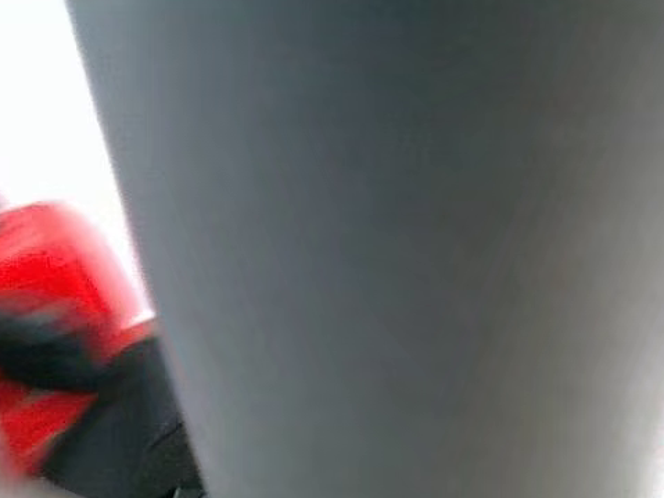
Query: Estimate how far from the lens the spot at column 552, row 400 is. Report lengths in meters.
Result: approx. 0.043 meters
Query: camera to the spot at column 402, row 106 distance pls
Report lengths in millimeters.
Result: approx. 36 millimeters
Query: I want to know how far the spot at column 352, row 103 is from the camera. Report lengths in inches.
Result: approx. 1.4 inches
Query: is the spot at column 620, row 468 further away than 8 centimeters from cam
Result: no
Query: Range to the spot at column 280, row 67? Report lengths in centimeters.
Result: approx. 3.6 centimeters
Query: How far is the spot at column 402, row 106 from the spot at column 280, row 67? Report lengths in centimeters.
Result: approx. 0.8 centimeters
